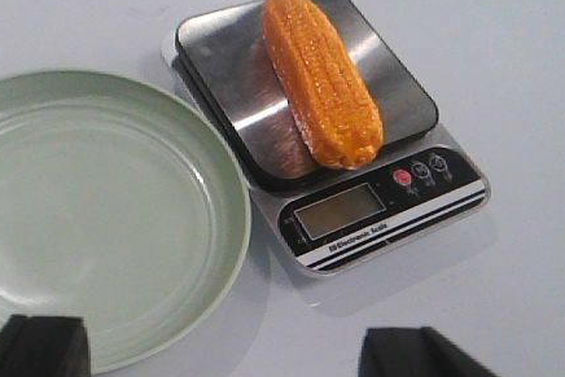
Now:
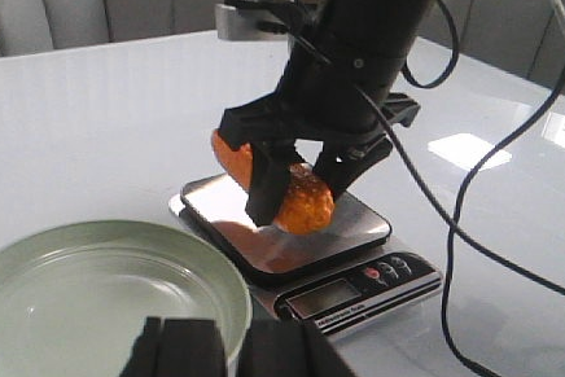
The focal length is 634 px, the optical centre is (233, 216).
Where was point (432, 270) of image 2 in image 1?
[476, 176]
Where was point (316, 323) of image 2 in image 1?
[327, 247]
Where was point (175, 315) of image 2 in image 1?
[158, 213]
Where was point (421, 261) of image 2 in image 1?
[466, 161]
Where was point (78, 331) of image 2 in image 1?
[39, 228]
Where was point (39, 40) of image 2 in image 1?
out of view
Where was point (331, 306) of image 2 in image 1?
[347, 224]
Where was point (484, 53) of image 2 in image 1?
out of view
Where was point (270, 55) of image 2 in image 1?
out of view
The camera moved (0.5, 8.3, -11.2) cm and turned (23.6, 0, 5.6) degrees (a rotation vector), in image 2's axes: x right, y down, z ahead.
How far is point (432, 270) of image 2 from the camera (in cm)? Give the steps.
Same point in image 1: (476, 176)
Lens distortion: small
With the camera's turn undone = (476, 176) rotated by (-23.6, 0, -5.6) degrees = (497, 420)
Shift in y = 420 - 270 = 150 px
Pixels from centre = 420 - 216 = 204 px
Depth = (focal length · move down - pixels from centre · move ahead) / shift = (634 · 8.3 - 204 · (-11.2)) / 150 = (5262.2 - (-2284.8)) / 150 = 7547 / 150 = 50.3 cm
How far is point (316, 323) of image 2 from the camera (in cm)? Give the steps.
Same point in image 1: (327, 247)
Lens distortion: small
With the camera's turn undone = (327, 247) rotated by (-23.6, 0, -5.6) degrees = (354, 519)
Shift in y = 519 - 323 = 196 px
Pixels from centre = 519 - 216 = 303 px
Depth = (focal length · move down - pixels from centre · move ahead) / shift = (634 · 8.3 - 303 · (-11.2)) / 196 = (5262.2 - (-3393.6)) / 196 = 8655.8 / 196 = 44.2 cm
